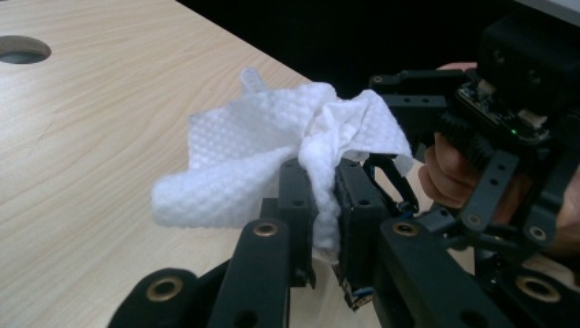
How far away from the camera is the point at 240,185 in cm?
10.4

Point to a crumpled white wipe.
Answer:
(274,144)

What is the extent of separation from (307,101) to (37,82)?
0.30 metres

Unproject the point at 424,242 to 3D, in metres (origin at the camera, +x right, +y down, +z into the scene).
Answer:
(0.028, 0.016, 0.062)

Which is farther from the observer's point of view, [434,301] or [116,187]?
[116,187]

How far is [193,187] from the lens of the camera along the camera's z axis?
0.339 ft

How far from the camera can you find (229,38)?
17.90 inches

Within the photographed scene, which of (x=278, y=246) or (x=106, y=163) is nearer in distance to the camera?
(x=278, y=246)

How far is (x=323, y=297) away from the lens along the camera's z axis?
23.8 centimetres

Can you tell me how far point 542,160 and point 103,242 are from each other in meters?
0.28

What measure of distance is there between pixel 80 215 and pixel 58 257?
1.28 inches

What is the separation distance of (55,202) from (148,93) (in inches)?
5.88

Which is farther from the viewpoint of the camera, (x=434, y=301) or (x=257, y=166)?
(x=257, y=166)

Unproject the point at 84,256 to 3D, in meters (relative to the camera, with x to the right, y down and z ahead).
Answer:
(-0.139, 0.062, 0.198)

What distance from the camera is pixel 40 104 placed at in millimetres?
263

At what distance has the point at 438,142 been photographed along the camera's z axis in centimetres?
19.8

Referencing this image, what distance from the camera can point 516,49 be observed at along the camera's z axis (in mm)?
144

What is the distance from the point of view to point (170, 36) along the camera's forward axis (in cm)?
40.4
